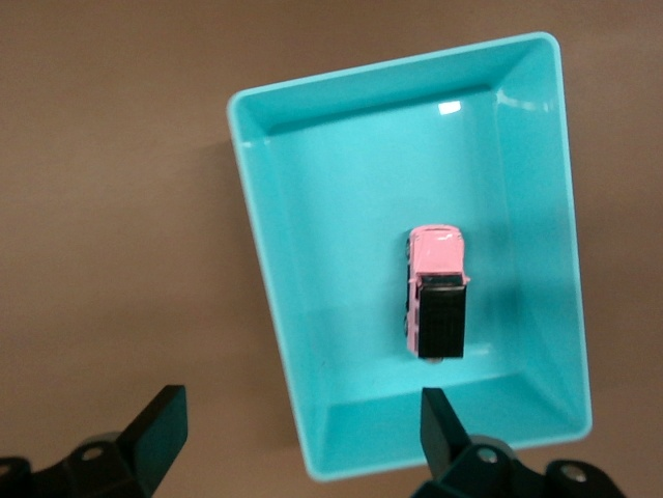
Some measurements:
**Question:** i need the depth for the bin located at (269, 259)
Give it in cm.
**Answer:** 31.6 centimeters

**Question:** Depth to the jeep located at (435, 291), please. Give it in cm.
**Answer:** 36.1 centimeters

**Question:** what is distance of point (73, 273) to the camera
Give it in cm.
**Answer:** 40.1 centimeters

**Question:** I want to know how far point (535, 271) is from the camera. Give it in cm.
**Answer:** 35.7 centimeters

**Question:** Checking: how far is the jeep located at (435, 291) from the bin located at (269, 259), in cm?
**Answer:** 15.2 centimeters

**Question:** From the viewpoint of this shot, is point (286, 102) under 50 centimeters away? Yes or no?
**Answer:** Yes

